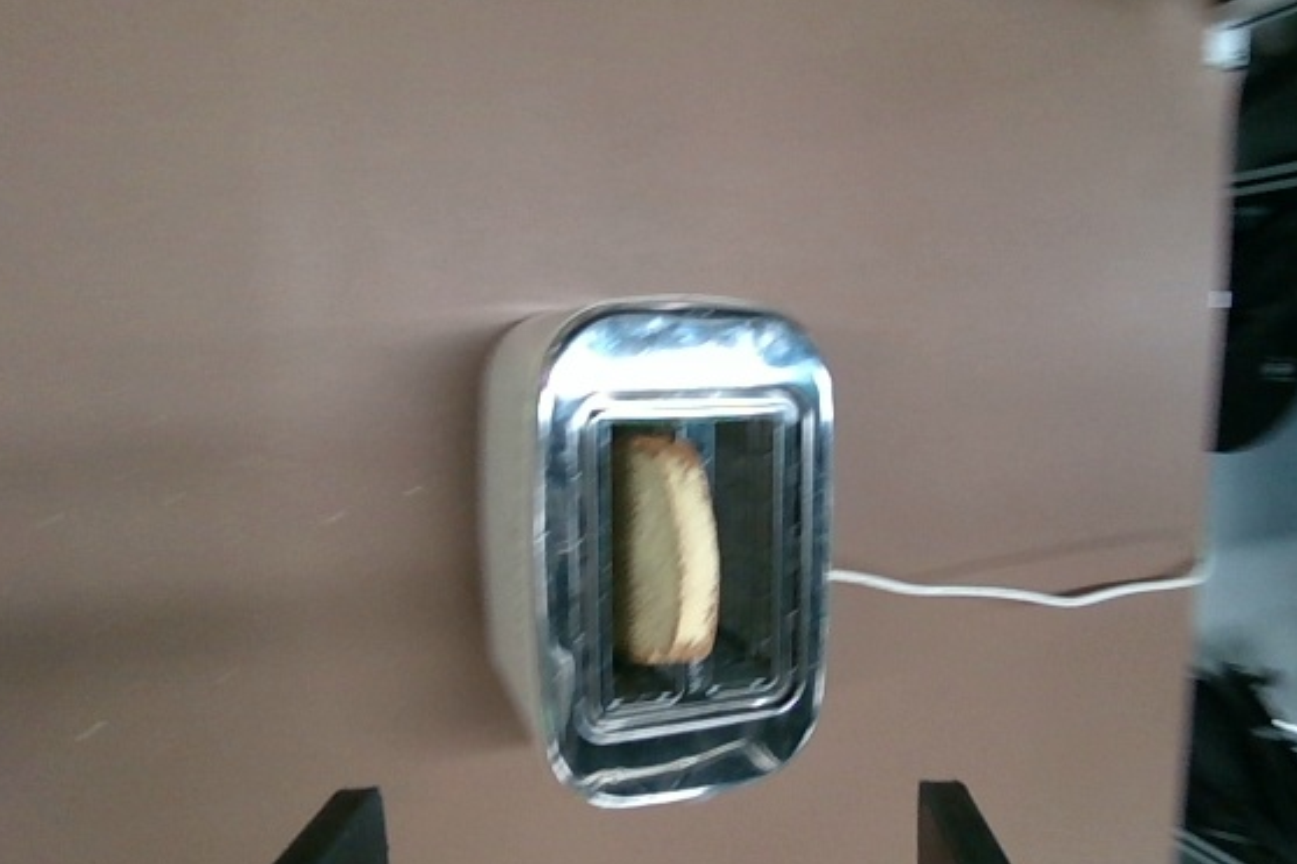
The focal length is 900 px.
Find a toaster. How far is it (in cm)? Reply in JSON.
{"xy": [534, 541], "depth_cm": 41.3}
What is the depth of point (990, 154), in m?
0.690
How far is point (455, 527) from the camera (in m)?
0.569
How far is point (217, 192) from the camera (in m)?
0.497
